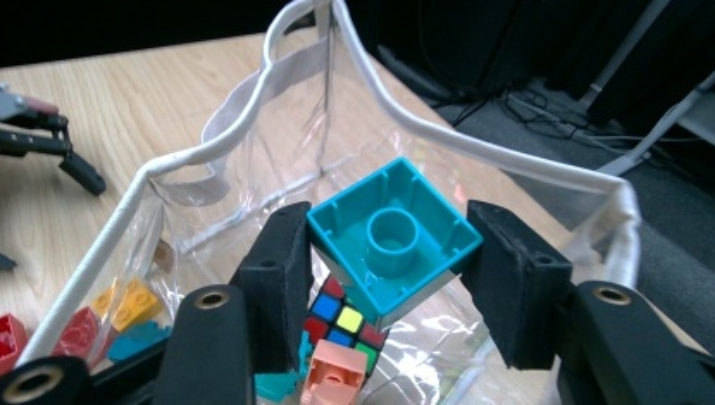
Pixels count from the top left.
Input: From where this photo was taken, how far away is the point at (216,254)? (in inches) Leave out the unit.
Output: 13.0
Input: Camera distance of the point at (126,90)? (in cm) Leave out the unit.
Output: 44.8
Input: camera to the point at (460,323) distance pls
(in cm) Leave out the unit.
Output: 33.1
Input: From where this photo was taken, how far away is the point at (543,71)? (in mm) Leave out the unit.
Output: 1898
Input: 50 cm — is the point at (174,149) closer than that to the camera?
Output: yep
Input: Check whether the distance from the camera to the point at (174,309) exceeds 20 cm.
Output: yep
